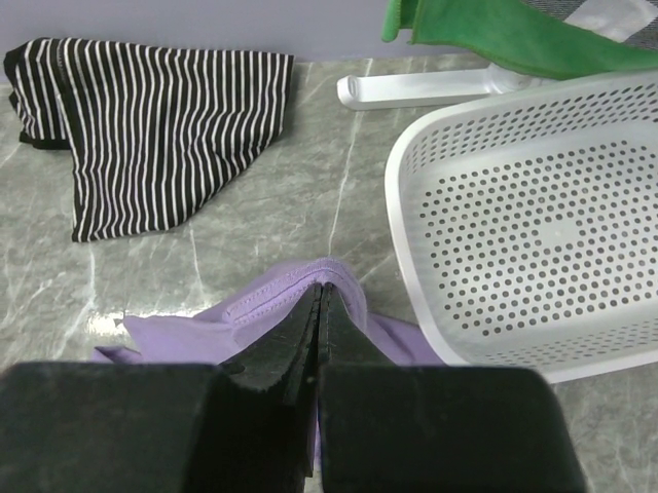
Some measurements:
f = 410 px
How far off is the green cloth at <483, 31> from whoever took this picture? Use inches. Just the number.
13

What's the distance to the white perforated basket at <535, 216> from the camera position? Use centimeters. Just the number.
41

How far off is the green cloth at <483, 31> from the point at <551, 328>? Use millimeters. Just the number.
278

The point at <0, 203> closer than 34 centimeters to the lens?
No.

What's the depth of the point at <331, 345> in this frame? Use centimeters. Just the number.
9

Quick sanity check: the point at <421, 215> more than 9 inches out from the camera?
Yes.

